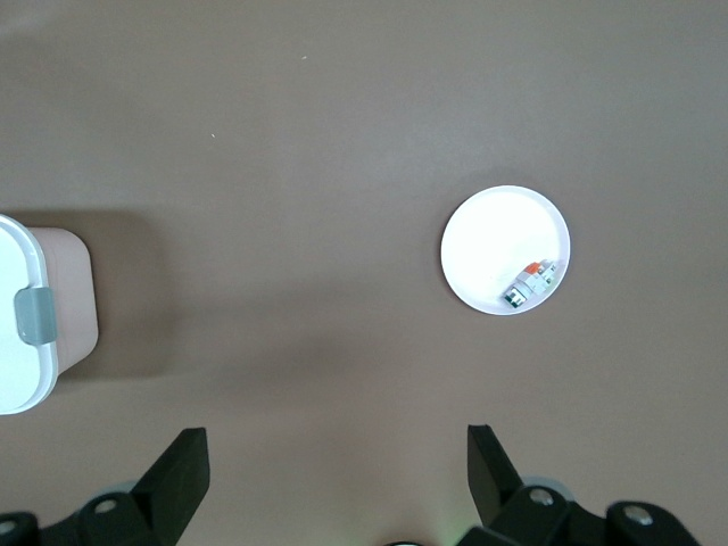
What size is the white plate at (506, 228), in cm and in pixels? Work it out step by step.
Real size ≈ 18.4 cm
Opposite edges: (505, 185), (505, 314)
Size in the image = 314 - 185 = 129 px
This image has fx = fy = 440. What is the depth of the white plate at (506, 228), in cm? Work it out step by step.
Depth = focal length × real size / size in the image = 440 × 18.4 / 129 = 62.8 cm
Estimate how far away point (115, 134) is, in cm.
62.1
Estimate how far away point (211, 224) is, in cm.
63.8
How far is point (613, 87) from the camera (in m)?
0.61
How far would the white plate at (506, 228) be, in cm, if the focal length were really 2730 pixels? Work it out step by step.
Depth = focal length × real size / size in the image = 2730 × 18.4 / 129 = 389.4 cm
